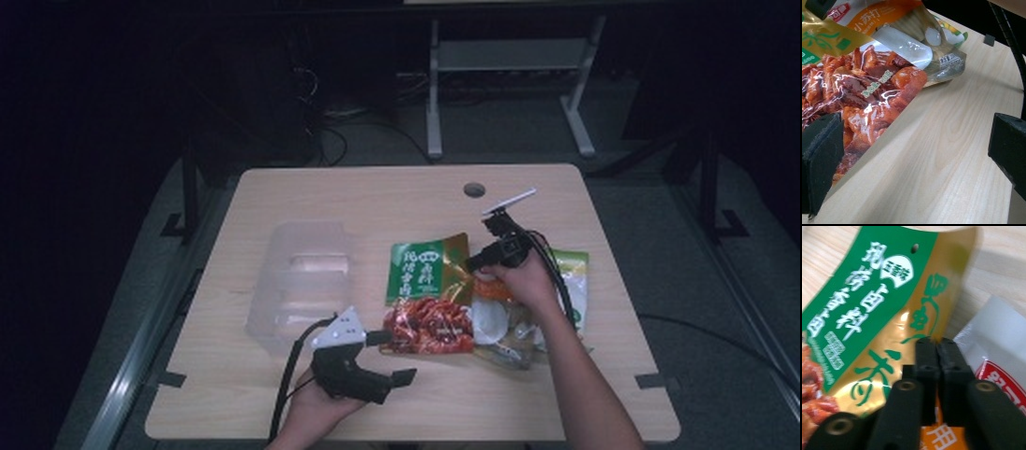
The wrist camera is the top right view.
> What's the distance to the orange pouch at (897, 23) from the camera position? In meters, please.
0.25 m.
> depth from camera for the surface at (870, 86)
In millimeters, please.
189 mm.
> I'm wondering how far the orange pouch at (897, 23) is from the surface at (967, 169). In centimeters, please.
19 cm.
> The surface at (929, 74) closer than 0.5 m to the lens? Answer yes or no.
Yes.
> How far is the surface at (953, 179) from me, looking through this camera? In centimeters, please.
18 cm.
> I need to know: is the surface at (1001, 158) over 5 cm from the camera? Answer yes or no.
Yes.
